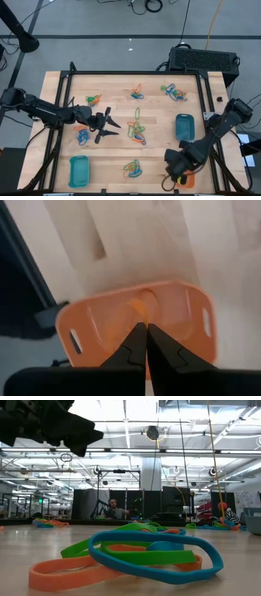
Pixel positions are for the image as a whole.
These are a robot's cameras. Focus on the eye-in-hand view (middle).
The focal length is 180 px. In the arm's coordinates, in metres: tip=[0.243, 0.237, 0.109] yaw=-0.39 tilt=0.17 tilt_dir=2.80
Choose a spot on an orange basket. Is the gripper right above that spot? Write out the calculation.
Orange basket: pixel (174, 316)
Where the gripper would land: (155, 283)
Gap right in the picture ≈ 0.025 m
Gap up in the picture ≈ -0.043 m
Picture right, in the arm's axes = (cos(yaw), sin(yaw)) = (cos(-0.39), sin(-0.39)) = (0.925, -0.380)
Picture up, in the arm's axes = (-sin(yaw), cos(yaw)) = (0.380, 0.925)
Move = gap right * picture right + gap up * picture up = 0.025 * (0.925, -0.380) + (-0.043) * (0.380, 0.925) = (0.007, -0.049) m
Goal = tip + move = (0.243, 0.237) + (0.007, -0.049) = (0.250, 0.188) m
Length of the move = sqrt(0.007^2 + (-0.049)^2) = 0.049 m
Lined up (within 0.02 m)? 0.049 >= 0.02, so no
